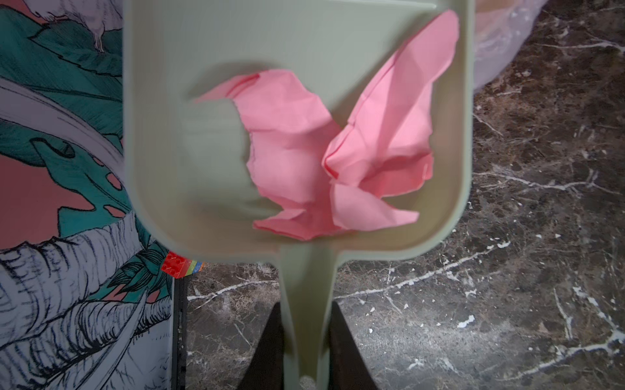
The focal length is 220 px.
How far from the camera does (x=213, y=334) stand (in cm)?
38.4

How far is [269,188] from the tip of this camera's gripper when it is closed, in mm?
53

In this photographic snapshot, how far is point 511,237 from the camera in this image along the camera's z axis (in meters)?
0.367

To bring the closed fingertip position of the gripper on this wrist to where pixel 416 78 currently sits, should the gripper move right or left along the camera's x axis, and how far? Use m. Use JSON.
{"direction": "right", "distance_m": 0.047}

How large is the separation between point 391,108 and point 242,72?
0.212 ft

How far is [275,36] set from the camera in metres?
0.090

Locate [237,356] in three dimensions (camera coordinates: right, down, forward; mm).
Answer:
(-117, 269, 375)

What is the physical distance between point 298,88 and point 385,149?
0.149 feet

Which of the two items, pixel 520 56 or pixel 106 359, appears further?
pixel 520 56

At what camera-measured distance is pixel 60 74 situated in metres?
0.278

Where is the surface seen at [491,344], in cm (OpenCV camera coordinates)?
(29.2, 23.0, 34.5)

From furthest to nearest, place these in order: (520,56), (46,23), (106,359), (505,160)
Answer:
(520,56) > (505,160) > (106,359) > (46,23)

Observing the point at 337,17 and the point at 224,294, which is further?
the point at 224,294

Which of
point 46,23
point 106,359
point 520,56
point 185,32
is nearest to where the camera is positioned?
point 185,32

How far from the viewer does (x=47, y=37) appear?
26.8cm

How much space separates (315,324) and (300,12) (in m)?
0.111

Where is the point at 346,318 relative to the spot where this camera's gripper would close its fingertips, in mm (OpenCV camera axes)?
(69, 155, 276)

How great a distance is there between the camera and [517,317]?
0.348 metres

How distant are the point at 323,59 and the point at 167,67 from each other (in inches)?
2.48

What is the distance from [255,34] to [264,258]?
0.082 metres

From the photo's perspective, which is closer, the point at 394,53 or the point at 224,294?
the point at 394,53

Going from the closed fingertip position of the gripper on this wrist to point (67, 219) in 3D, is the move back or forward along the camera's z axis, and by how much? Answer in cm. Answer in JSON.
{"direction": "forward", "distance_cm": 18.0}

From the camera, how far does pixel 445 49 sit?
0.088 m

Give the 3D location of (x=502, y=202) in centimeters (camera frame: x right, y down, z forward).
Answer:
(33.8, 2.2, 37.7)

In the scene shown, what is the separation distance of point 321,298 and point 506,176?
46.7cm

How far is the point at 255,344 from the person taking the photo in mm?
375

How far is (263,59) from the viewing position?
3.60 inches
